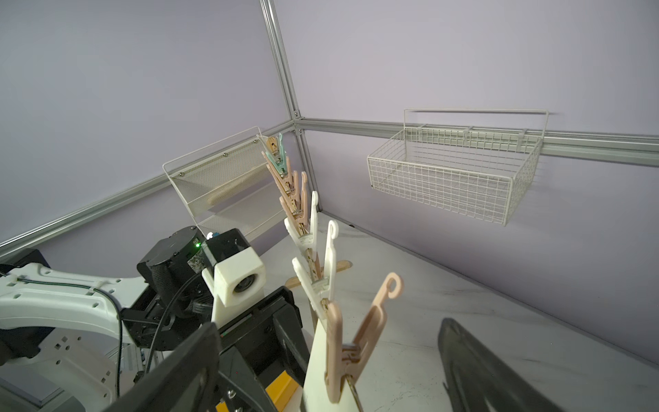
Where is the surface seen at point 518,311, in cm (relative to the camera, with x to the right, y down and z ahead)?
(46.1, 24.7, 55.2)

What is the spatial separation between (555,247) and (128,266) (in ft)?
3.52

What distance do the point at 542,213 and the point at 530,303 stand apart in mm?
246

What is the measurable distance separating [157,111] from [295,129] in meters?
0.45

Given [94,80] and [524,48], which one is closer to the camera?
[524,48]

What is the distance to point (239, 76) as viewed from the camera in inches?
29.62

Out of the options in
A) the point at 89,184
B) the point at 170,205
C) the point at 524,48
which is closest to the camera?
the point at 524,48

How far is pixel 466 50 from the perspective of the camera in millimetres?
428

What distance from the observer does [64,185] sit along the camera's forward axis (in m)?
0.55

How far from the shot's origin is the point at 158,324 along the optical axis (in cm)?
25.4

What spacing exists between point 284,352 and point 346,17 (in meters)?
0.67

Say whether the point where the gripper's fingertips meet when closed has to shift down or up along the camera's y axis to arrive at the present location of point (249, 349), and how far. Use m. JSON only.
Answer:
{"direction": "down", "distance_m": 0.073}

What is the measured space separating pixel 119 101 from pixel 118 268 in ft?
1.40

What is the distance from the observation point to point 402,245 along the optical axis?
0.81m

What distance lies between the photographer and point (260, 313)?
221 millimetres

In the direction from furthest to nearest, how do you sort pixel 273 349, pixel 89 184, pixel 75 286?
pixel 89 184, pixel 75 286, pixel 273 349

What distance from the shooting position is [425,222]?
2.275ft

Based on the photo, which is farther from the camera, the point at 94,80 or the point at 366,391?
the point at 94,80

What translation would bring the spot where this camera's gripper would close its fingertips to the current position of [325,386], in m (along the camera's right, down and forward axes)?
(-0.001, 0.061, 0.054)

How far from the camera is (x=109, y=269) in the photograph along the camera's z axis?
64.7 centimetres

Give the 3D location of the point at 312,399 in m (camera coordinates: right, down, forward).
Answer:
(-0.009, 0.128, 0.160)

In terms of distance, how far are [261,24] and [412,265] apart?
87.5cm

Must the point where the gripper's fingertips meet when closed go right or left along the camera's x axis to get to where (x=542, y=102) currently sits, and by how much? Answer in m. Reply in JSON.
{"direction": "right", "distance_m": 0.363}

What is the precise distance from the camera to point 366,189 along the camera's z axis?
81.6 centimetres

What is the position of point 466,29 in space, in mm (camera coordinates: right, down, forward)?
(254, -288, 414)

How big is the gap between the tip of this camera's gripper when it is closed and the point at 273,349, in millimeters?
165

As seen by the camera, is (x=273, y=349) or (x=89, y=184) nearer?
(x=273, y=349)
